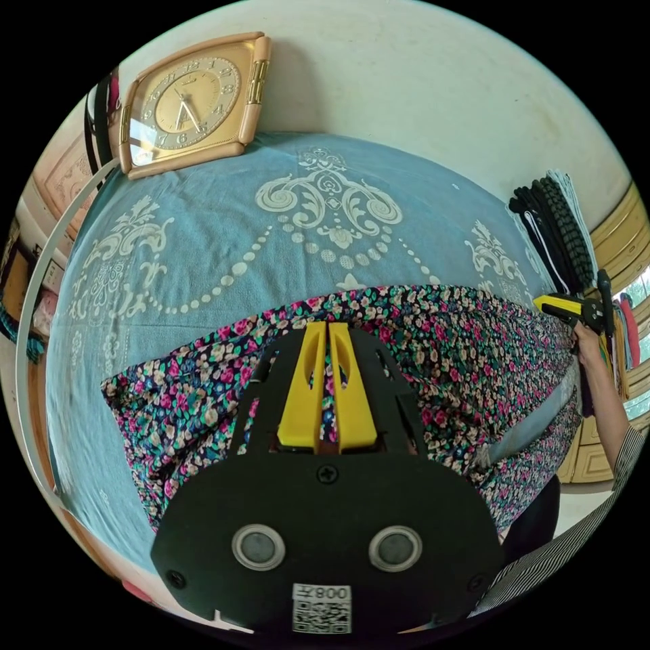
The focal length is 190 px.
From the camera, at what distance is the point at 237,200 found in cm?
25.7

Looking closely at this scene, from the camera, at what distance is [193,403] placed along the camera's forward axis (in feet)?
0.509

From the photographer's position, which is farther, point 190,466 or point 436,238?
point 436,238

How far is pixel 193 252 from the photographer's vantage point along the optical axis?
0.719ft

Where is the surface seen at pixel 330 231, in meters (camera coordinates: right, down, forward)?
(0.005, -0.146, 0.261)

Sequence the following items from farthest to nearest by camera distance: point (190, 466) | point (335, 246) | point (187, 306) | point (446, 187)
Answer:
point (446, 187) > point (335, 246) > point (187, 306) > point (190, 466)

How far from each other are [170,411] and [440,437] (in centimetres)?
30.8

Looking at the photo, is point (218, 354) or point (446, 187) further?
point (446, 187)

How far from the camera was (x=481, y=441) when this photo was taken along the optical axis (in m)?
0.174

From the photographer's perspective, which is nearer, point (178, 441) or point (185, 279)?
point (178, 441)

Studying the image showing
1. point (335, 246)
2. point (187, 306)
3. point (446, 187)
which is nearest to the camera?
point (187, 306)

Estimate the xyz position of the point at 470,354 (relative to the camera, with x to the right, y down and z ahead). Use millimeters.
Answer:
(217, 37, 239)

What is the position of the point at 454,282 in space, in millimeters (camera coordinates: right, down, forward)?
(217, -81, 274)

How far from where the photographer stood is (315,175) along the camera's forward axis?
0.302 m

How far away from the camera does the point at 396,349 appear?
0.713 feet

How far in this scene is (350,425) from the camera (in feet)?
0.217

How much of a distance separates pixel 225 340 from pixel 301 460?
0.554ft

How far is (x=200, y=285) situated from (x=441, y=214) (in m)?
0.472

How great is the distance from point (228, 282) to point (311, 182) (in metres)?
0.247

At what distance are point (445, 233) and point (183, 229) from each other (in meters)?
0.477

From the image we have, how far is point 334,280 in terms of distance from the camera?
0.238 meters

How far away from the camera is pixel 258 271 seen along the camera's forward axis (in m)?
0.226

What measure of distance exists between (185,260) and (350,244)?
0.239 m
